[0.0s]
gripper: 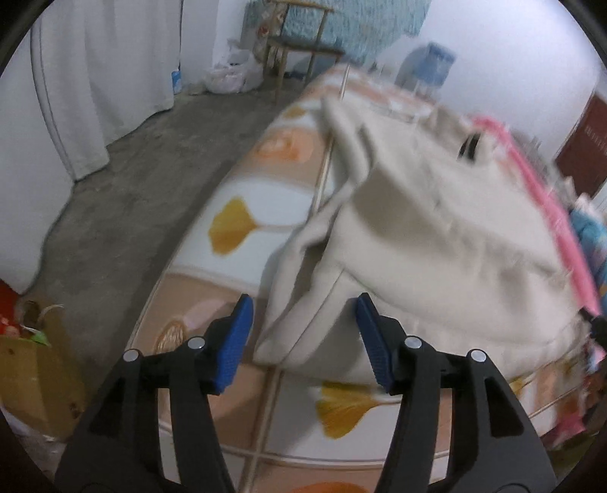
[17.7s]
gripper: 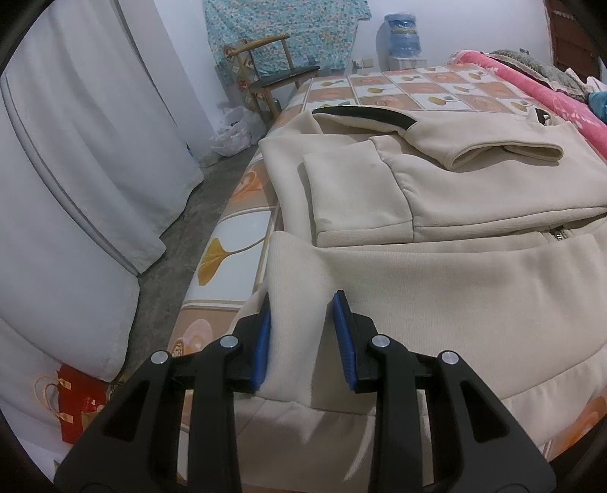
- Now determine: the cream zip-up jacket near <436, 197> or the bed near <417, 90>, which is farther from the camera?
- The bed
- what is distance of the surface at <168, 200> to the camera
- Approximately 113.8 centimetres
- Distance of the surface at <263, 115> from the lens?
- Approximately 154.0 centimetres
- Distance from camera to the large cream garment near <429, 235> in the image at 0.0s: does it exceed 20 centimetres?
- No
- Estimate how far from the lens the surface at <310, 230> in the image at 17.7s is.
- Approximately 15.7 centimetres
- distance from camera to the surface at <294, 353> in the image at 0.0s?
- Approximately 10.7 centimetres
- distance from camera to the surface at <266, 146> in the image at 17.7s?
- Approximately 24.1 centimetres
